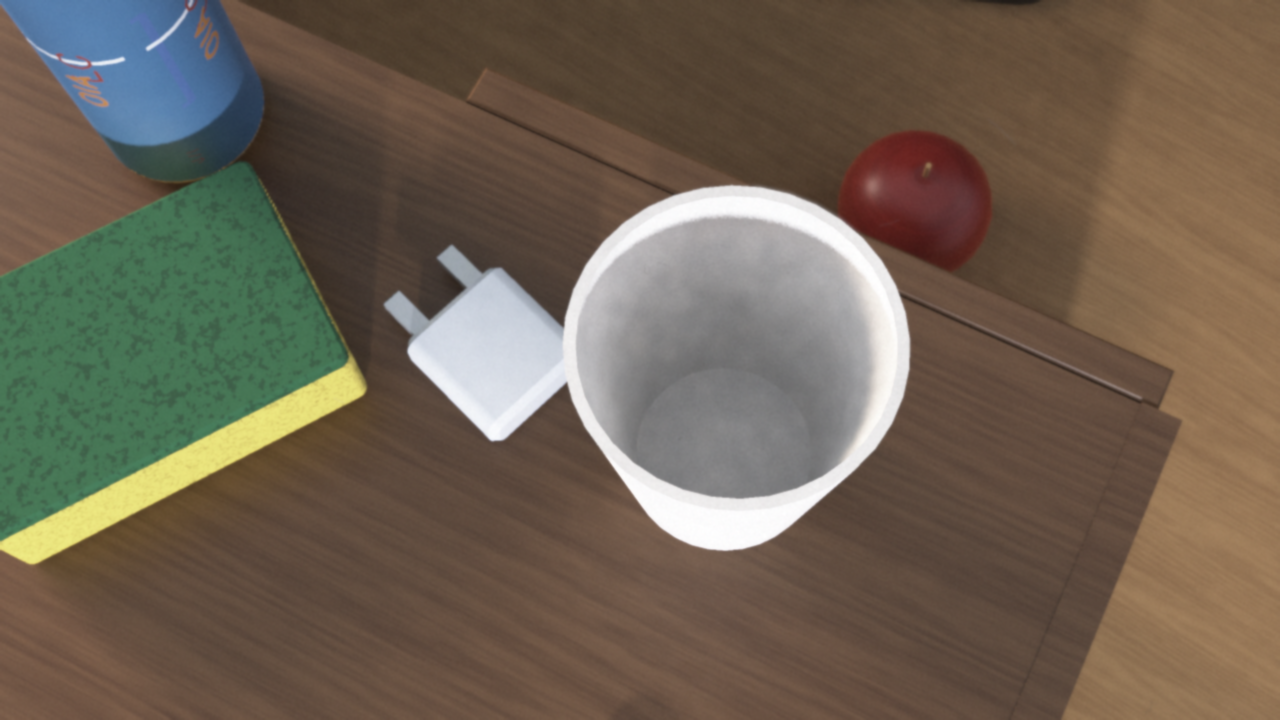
the cup located at (735, 359) distance from viewpoint: 460 millimetres
3D dist the cup located at (735, 359) to the charger located at (486, 347): 75 millimetres
depth at the charger located at (486, 347): 459 millimetres
farther object (the point at (200, 647) | the point at (894, 139)): The point at (894, 139)
